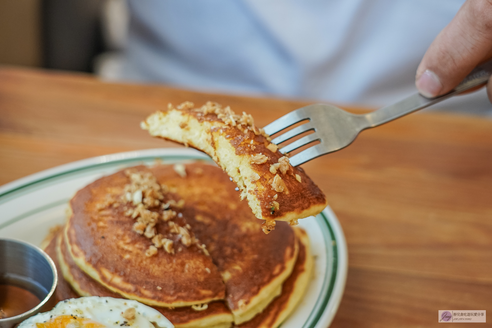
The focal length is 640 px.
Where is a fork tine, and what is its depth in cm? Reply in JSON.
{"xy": [293, 132], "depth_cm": 30.4}
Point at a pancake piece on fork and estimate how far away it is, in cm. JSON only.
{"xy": [243, 159], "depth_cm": 27.6}
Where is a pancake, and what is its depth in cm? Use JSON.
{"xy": [206, 224], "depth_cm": 32.2}
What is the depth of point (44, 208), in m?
0.35
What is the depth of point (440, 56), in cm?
31.1
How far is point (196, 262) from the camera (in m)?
0.29
